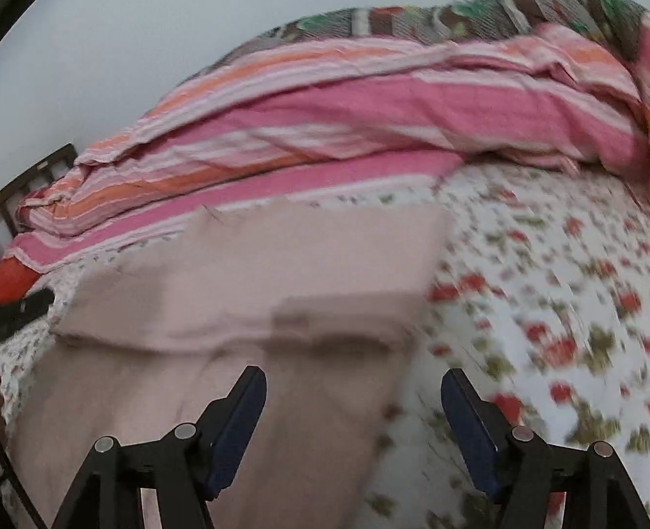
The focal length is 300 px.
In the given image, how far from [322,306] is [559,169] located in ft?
1.243

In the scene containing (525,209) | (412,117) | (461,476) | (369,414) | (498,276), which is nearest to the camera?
(461,476)

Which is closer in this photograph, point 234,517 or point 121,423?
point 234,517

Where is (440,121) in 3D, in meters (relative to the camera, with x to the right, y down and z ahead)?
(0.133, -0.175, 0.315)

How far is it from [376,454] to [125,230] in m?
0.582

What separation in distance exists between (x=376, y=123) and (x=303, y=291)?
0.261m

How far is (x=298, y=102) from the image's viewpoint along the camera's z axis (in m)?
0.355

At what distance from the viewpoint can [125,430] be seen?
12.9 cm

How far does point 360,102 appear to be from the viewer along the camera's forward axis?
0.331 meters

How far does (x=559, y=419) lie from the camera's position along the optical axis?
3.26 inches

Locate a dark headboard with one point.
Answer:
[10, 205]

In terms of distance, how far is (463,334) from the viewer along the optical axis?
0.454 feet

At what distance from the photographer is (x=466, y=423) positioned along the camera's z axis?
77 millimetres

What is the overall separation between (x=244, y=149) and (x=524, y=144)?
0.378 m

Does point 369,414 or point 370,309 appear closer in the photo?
point 369,414

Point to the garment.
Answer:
(260,294)

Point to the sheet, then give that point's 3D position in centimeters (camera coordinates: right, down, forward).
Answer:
(593, 314), at (15.1, 2.4, 11.9)

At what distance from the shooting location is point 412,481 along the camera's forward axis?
0.278 ft

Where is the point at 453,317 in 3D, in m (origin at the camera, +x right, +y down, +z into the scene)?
(0.069, 0.028, 0.151)

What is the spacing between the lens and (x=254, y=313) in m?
0.168
